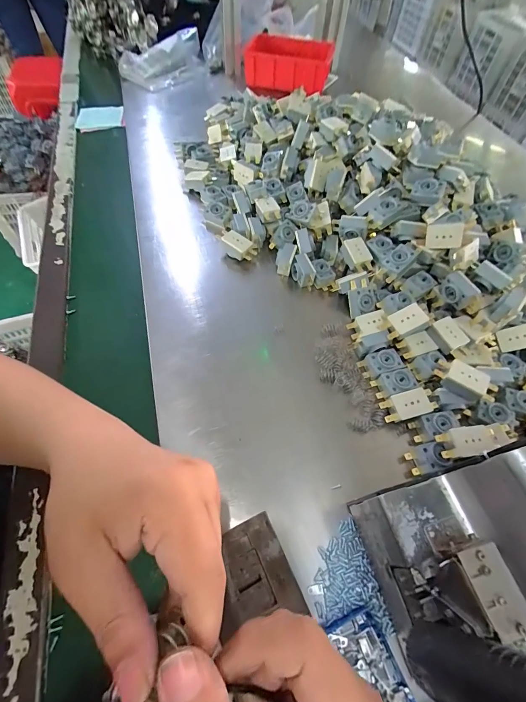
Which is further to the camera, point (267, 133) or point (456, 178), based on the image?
point (267, 133)

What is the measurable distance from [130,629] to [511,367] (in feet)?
1.39

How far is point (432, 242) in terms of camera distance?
38.6 centimetres

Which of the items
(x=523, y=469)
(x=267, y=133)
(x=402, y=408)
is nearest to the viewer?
(x=523, y=469)

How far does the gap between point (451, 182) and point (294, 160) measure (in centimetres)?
21.8

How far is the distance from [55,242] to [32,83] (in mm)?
1786

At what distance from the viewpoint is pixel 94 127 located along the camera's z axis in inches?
26.88

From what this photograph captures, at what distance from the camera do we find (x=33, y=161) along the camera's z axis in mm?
1211

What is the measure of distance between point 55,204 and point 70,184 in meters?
0.06

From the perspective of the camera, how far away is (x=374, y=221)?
16.35 inches

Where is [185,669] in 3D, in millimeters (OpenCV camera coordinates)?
(-27, 112, 112)

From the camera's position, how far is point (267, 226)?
0.46m

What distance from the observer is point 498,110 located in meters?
2.03

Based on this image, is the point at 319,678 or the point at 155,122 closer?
the point at 319,678

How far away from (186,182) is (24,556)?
522 millimetres

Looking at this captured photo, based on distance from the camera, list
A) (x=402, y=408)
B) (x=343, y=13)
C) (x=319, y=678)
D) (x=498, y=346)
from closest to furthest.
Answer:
(x=319, y=678)
(x=402, y=408)
(x=498, y=346)
(x=343, y=13)

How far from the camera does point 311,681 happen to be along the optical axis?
0.12 metres

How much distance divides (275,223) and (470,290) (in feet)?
0.88

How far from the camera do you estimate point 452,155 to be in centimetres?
44.3

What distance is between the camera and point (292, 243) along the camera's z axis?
44.8 centimetres

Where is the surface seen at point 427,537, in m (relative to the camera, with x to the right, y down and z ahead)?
(0.110, 0.125, 0.214)

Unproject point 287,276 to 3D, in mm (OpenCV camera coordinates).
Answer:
(33, -105, 442)

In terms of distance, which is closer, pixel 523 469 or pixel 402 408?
pixel 523 469
